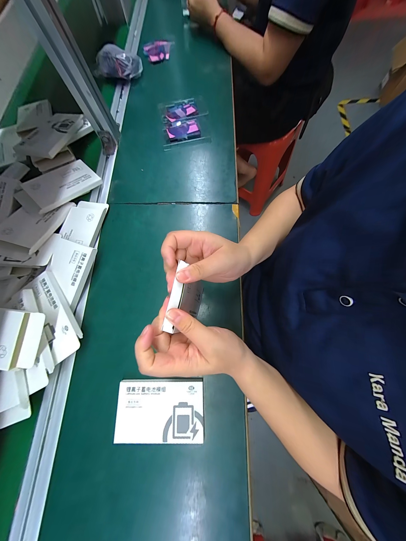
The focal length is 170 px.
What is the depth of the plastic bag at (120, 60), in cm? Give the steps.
Endpoints: (94, 66), (142, 66)
Actual size ≈ 14.3 cm
Size in the image = 142 − 94 = 48 px
Distance from the camera = focal length × actual size ÷ size in the image = 170 × 14.3 ÷ 48 = 50.6 cm
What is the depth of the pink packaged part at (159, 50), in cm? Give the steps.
Endpoints: (143, 52), (170, 52)
Actual size ≈ 8.6 cm
Size in the image = 170 − 143 = 27 px
Distance from the camera = focal length × actual size ÷ size in the image = 170 × 8.6 ÷ 27 = 54.1 cm
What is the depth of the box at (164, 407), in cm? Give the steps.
Endpoints: (116, 412), (204, 412)
Actual size ≈ 14.0 cm
Size in the image = 204 − 116 = 88 px
Distance from the camera = focal length × actual size ÷ size in the image = 170 × 14.0 ÷ 88 = 27.0 cm
